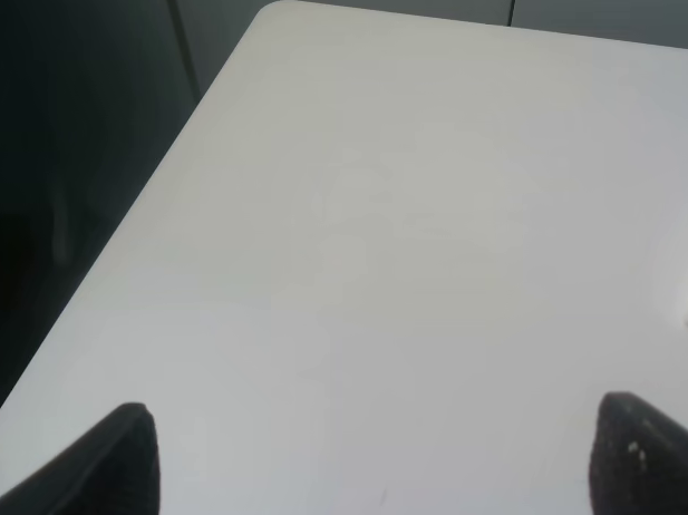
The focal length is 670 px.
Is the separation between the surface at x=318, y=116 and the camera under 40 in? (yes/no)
yes
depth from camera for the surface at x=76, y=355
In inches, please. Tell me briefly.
Depth: 15.9 in.
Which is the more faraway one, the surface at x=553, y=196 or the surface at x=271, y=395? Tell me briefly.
the surface at x=553, y=196
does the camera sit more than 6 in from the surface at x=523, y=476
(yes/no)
yes
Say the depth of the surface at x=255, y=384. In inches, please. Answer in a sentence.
Its depth is about 15.3 in.
